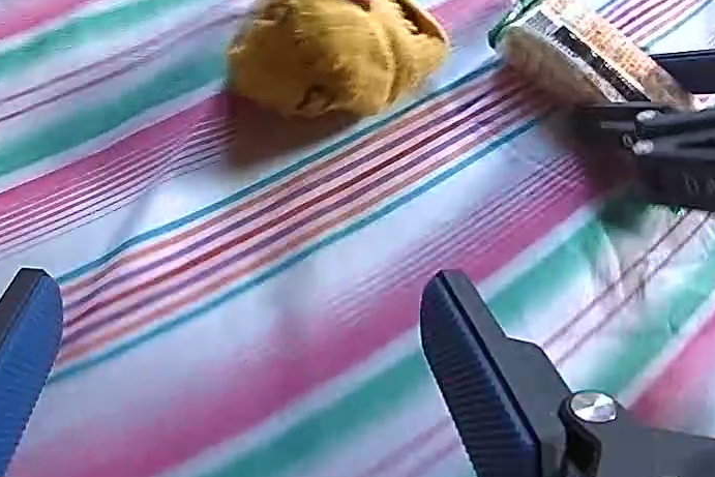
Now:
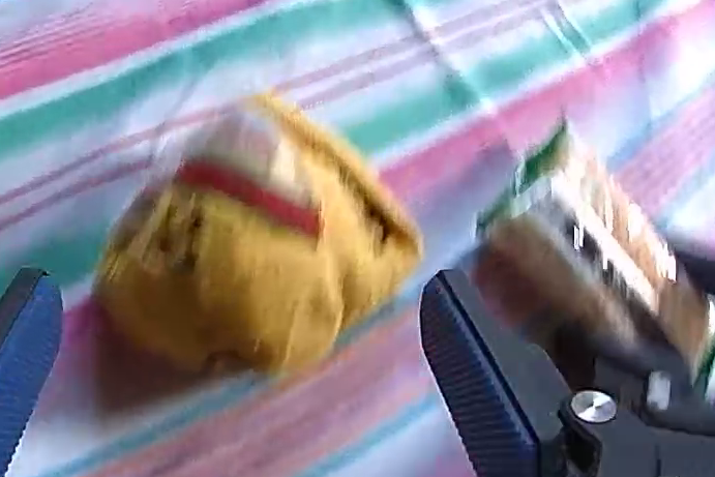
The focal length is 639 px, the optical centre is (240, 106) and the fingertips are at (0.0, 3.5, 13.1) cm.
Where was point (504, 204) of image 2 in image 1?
[507, 22]
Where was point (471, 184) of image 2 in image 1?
[482, 21]
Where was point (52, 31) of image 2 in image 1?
out of view
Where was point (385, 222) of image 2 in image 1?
[418, 23]
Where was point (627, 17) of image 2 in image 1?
out of view
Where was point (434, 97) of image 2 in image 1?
out of view
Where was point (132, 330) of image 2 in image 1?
[253, 92]
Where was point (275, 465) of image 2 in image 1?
[364, 198]
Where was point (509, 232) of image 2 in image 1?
[514, 45]
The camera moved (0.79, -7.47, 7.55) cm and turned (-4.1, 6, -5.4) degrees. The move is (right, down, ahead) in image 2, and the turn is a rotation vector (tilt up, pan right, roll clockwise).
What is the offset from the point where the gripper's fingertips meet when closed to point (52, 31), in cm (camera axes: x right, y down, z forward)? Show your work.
Same point in image 1: out of view, so can't triangulate
Depth ≈ 20.3 cm
Right of the camera ≈ -6.2 cm
Down from the camera ≈ -2.5 cm
Offset = (right, down, depth) − fingertips = (-6.2, -2.5, 20.3) − (0.0, 3.5, 13.1) = (-6.2, -6.0, 7.2) cm
Between the fingers? no
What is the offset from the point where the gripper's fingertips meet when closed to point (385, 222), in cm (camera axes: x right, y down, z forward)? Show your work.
Same point in image 1: (418, 23)
Lens distortion: small
Without the rotation = (418, 23) rotated by (4.1, -6, 5.4) degrees = (358, -8)
Shift in y = -8 − 222 = -230 px
Pixels from centre = -8 − 106 = -114 px
Depth = (focal length × move down − pixels from centre × move ahead) ÷ shift = (639 × (-7.47) − (-114) × 7.55) ÷ (-230) = (-4773.33 − (-860.7)) ÷ (-230) = -3912.63 ÷ (-230) = 17.0 cm
Right of the camera ≈ 4.0 cm
Down from the camera ≈ 3.2 cm
Offset = (right, down, depth) − fingertips = (4.0, 3.2, 17.0) − (0.0, 3.5, 13.1) = (4.0, -0.3, 3.9) cm
Between the fingers? no
